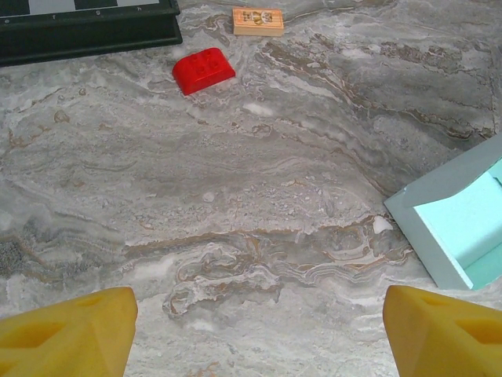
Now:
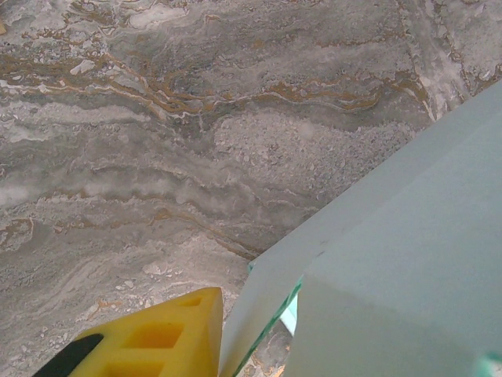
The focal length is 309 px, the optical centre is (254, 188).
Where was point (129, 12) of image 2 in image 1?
[342, 47]
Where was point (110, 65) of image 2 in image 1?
[327, 69]
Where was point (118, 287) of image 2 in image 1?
[306, 176]
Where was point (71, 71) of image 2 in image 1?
[307, 65]
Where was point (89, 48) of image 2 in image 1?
[319, 57]
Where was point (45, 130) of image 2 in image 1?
[288, 87]
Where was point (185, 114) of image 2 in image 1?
[361, 106]
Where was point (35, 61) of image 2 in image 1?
[291, 54]
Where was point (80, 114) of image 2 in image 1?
[307, 86]
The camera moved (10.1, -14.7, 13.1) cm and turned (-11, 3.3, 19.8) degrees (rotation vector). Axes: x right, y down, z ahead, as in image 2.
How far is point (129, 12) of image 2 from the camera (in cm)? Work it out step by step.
Match in image 1: (342, 47)
Lens distortion: small
With the camera's turn undone = (342, 47) rotated by (11, -3.3, -19.8) degrees = (264, -52)
Disparity in x = 264 - 129 = 135 px
Pixels from centre = 264 - 254 = 10 px
Depth = (focal length * move right - pixels from centre * move ahead) / disparity = (309 * 10.1 - 10 * 13.1) / 135 = (3120.9 - 131) / 135 = 2989.9 / 135 = 22.1 cm
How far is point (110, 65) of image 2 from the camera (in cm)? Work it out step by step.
Match in image 1: (327, 69)
Lens distortion: small
With the camera's turn undone = (327, 69) rotated by (11, -3.3, -19.8) degrees = (256, -20)
Disparity in x = 256 - 110 = 146 px
Pixels from centre = 256 - 254 = 2 px
Depth = (focal length * move right - pixels from centre * move ahead) / disparity = (309 * 10.1 - 2 * 13.1) / 146 = (3120.9 - 26.2) / 146 = 3094.7 / 146 = 21.2 cm
